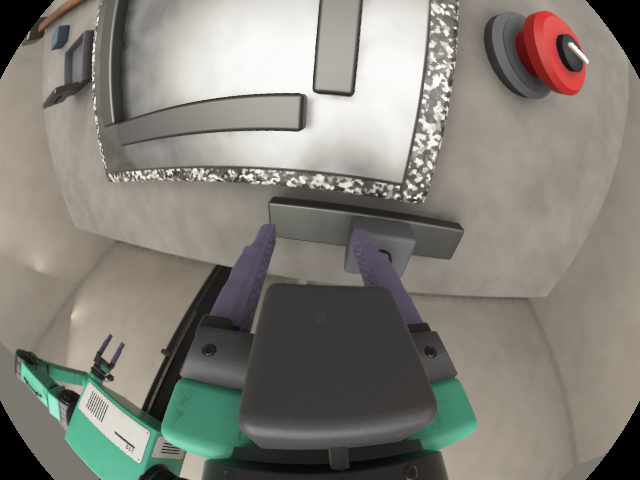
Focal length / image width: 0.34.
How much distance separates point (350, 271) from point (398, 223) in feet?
0.214

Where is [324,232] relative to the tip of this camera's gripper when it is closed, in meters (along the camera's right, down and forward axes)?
(0.009, -0.005, 0.061)

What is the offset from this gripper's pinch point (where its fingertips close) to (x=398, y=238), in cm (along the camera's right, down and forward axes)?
(7.2, 0.2, 0.9)

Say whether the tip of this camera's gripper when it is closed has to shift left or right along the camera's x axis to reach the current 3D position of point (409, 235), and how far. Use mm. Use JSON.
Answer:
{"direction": "right", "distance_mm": 84}

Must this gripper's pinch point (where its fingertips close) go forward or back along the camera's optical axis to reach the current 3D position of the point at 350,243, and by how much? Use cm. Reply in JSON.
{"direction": "forward", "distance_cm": 1.9}

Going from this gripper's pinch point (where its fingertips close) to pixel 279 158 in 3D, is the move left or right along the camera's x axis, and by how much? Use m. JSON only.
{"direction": "left", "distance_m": 0.031}

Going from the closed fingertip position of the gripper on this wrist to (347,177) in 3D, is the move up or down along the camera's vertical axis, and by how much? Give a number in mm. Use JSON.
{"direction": "up", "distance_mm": 51}

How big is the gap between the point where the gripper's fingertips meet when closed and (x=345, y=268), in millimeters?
56

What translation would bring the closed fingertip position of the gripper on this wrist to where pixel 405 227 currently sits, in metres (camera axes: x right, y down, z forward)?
(0.084, -0.009, 0.023)

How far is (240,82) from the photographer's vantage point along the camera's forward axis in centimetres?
13.7

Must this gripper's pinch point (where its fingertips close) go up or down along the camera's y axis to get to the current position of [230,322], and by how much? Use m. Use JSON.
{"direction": "down", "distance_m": 0.034}

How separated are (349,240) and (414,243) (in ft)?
0.191

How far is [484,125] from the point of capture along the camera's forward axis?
6.14 inches

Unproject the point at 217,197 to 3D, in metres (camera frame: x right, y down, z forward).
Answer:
(-0.131, -0.054, 0.251)

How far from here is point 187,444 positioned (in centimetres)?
2.5

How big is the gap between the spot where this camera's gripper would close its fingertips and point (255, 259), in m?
0.064

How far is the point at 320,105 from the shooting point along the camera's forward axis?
146mm

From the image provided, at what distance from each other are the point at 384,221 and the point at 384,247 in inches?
1.09

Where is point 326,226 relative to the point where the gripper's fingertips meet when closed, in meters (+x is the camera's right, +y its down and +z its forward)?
(0.011, -0.011, 0.056)

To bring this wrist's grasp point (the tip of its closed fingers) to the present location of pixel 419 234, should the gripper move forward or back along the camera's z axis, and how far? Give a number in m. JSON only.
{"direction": "forward", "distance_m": 0.046}
